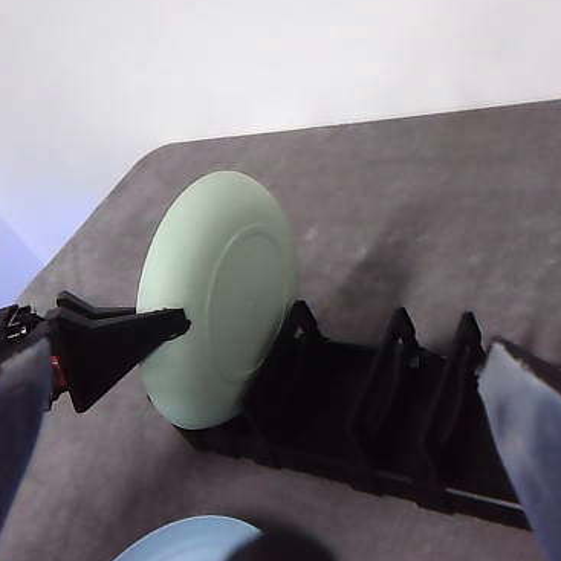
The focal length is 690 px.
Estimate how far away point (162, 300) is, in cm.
44.7
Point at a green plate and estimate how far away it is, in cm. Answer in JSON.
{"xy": [217, 297], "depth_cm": 47.0}
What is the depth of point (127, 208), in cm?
101.3
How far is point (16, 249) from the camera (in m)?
1.586
